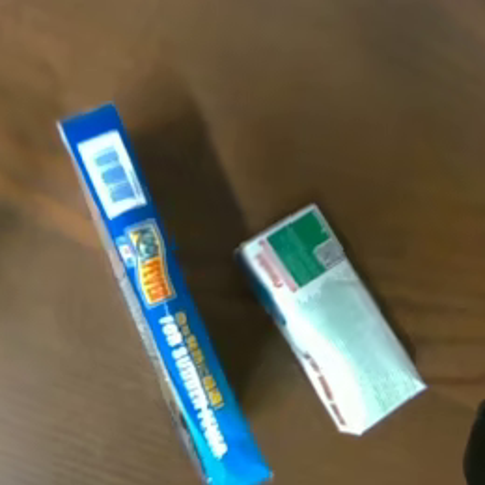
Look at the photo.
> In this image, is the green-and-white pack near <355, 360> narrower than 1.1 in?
no
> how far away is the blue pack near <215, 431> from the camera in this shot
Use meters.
0.240 m
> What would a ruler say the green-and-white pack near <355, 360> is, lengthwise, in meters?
0.119 m
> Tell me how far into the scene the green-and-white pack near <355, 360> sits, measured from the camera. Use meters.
0.327 m
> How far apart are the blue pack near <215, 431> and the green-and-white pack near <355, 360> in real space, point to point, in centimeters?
12.0 cm
